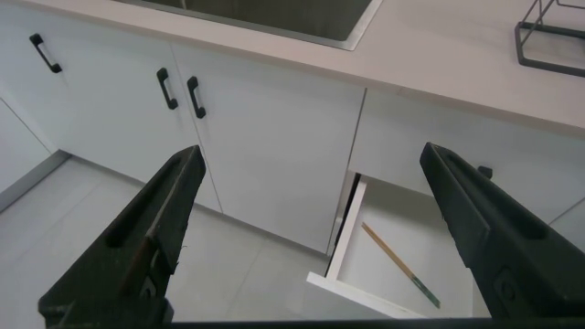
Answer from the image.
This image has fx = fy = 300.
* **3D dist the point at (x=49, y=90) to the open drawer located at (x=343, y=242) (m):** 0.920
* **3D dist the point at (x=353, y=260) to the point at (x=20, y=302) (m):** 1.028
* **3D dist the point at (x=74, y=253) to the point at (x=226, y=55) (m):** 0.931
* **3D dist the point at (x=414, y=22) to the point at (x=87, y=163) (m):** 1.282
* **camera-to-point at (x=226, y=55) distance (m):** 0.521
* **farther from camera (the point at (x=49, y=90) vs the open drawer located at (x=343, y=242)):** point at (x=49, y=90)
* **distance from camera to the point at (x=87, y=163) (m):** 1.233
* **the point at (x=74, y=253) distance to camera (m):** 1.017
